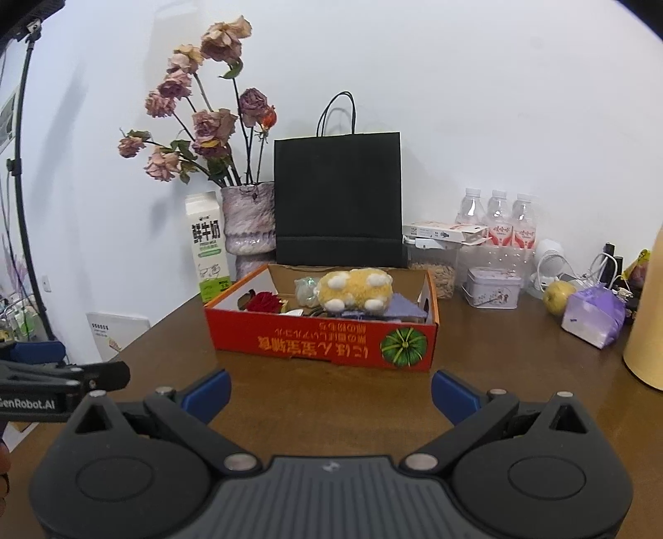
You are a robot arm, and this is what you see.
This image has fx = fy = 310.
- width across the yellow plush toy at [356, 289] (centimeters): 5
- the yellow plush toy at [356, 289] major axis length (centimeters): 10
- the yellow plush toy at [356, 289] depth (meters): 0.40
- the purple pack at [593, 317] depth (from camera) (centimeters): 38
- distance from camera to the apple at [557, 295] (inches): 18
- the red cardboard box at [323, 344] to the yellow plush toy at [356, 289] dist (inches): 3
